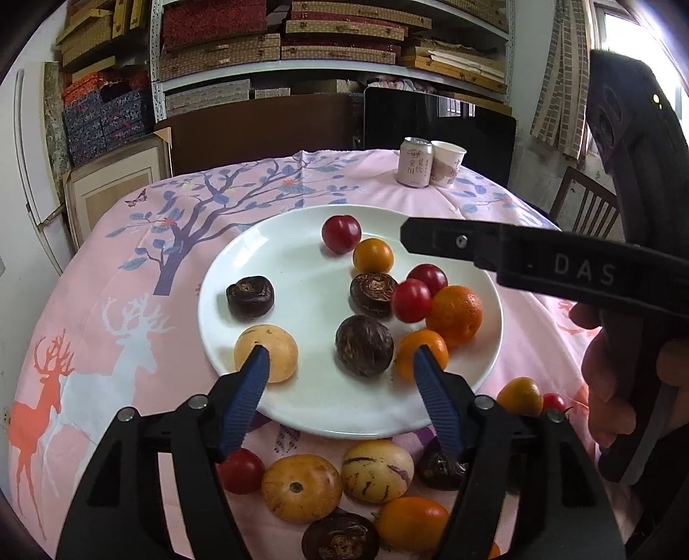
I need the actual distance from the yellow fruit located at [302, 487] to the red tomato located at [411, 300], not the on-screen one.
13.8 centimetres
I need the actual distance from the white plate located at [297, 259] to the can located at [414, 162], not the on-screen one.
31.3 centimetres
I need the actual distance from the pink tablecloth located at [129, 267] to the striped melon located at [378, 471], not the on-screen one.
35.2 centimetres
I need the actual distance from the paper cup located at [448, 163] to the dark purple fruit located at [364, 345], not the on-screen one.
42.6 centimetres
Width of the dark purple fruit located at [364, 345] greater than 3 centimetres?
yes
